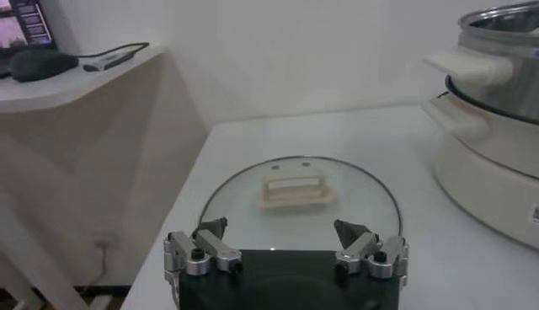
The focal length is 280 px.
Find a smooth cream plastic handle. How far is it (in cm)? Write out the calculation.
Pixel: (472, 66)
Endpoints: (427, 55), (511, 76)
Span in the image = √((511 - 427)² + (76 - 55)²) = 87 px
True span ≈ 8.6 cm
Depth = focal length · true span / span in the image = 280 · 8.6 / 87 = 27.7 cm
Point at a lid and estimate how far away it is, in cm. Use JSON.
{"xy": [281, 201], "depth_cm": 38.1}
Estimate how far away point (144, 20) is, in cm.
60.7
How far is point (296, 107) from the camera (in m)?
0.684
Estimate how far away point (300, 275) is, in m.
0.143
